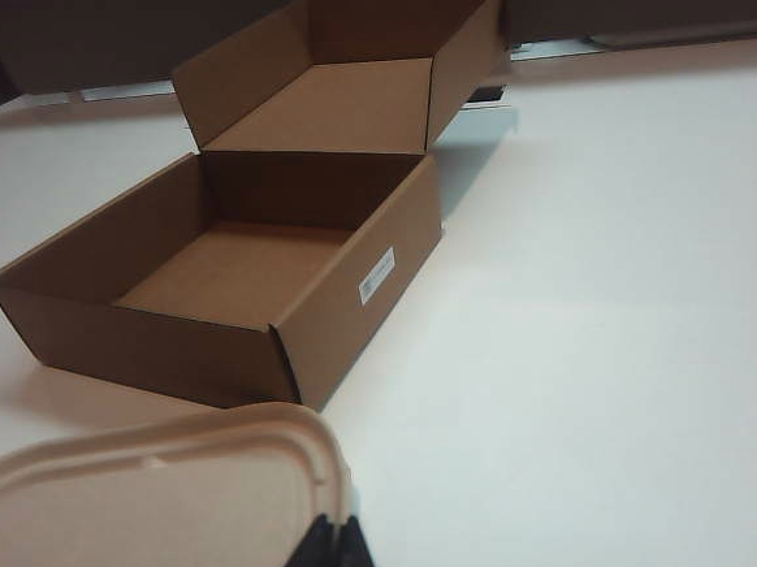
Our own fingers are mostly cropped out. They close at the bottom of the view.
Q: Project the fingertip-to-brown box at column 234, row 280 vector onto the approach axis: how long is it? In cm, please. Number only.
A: 30.0
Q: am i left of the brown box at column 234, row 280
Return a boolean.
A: false
